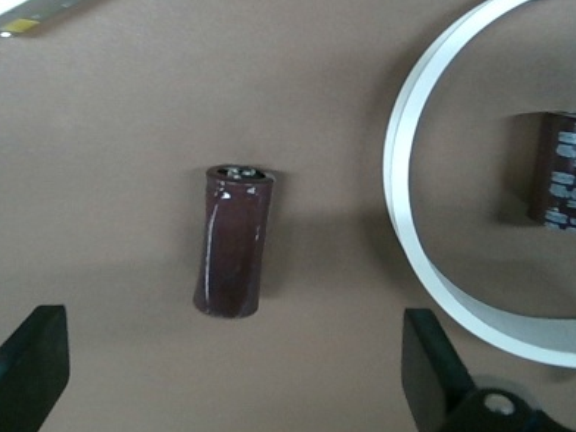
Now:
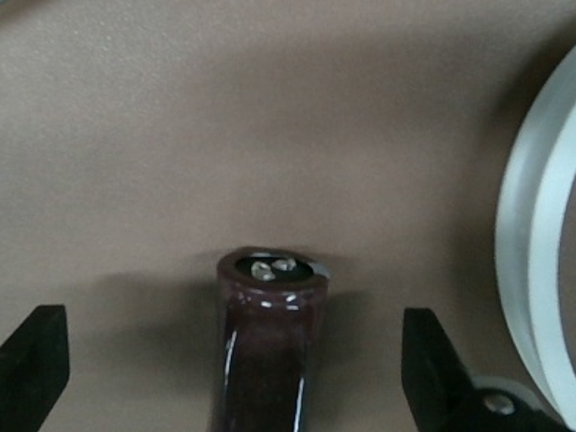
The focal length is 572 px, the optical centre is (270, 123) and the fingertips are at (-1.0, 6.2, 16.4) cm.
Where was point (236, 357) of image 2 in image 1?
[215, 224]
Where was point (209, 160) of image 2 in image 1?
[203, 108]
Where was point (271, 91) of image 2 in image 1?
[243, 66]
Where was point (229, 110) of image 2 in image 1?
[217, 77]
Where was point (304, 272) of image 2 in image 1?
[260, 176]
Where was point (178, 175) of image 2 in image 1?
[183, 117]
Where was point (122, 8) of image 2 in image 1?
[151, 9]
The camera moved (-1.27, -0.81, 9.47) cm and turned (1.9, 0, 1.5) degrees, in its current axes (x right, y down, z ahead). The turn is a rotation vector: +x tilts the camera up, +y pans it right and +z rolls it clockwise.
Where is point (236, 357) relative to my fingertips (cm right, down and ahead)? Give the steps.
In image 1: (215, 224)
Lens distortion: small
Without the rotation = (215, 224) rotated by (-1.9, 0, -1.5) degrees = (218, 245)
Parallax in y = 245 - 357 = -112 px
Pixels from centre = 245 - 123 = 122 px
Depth = (focal length × move down - pixels from centre × move ahead) / parallax = (572 × (-0.81) - 122 × 9.47) / (-112) = (-463.32 - 1155.34) / (-112) = -1618.66 / (-112) = 14.5 cm
Right of the camera = (x - centre x) × depth / focal length = (236 - 270) × 14.5 / 572 = -0.9 cm
Down from the camera = (y - centre y) × depth / focal length = (357 - 123) × 14.5 / 572 = 5.9 cm
Offset = (right, down, depth) - fingertips = (-0.9, 5.9, 14.5) - (-1.0, 6.2, 16.4) = (0.1, -0.3, -1.9) cm
Between the fingers? yes
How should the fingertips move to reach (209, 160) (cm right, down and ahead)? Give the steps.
In image 1: (203, 108)
Lens distortion: small
Without the rotation = (203, 108) rotated by (-1.9, 0, -1.5) degrees = (203, 129)
Parallax in y = 129 - 160 = -31 px
Pixels from centre = 129 - 123 = 6 px
Depth = (focal length × move down - pixels from centre × move ahead) / parallax = (572 × (-0.81) - 6 × 9.47) / (-31) = (-463.32 - 56.82) / (-31) = -520.14 / (-31) = 16.8 cm
Right of the camera = (x - centre x) × depth / focal length = (209 - 270) × 16.8 / 572 = -1.8 cm
Down from the camera = (y - centre y) × depth / focal length = (160 - 123) × 16.8 / 572 = 1.1 cm
Offset = (right, down, depth) - fingertips = (-1.8, 1.1, 16.8) - (-1.0, 6.2, 16.4) = (-0.8, -5.1, 0.4) cm
Between the fingers? no
